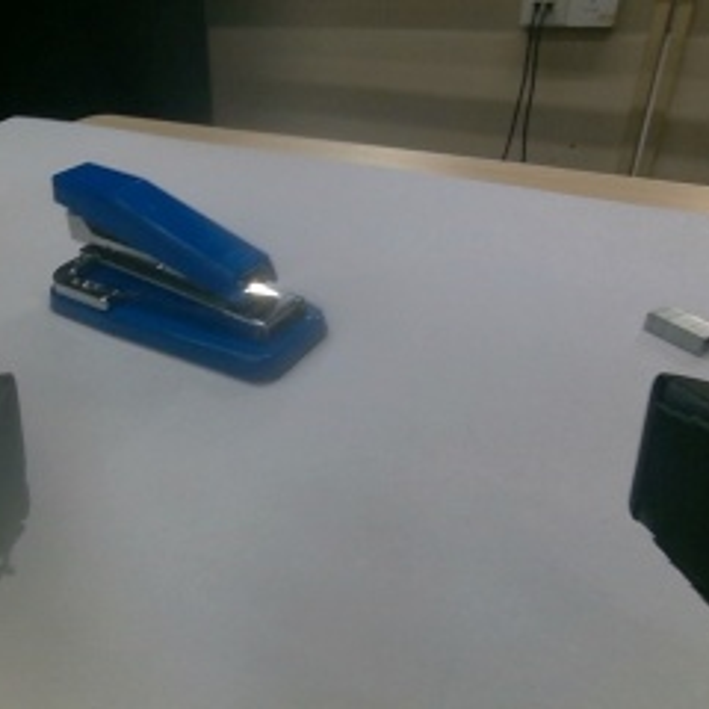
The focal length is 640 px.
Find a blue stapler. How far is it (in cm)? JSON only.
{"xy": [166, 282], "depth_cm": 27.3}
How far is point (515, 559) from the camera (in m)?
0.174
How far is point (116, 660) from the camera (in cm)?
16.1
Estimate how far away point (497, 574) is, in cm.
17.1
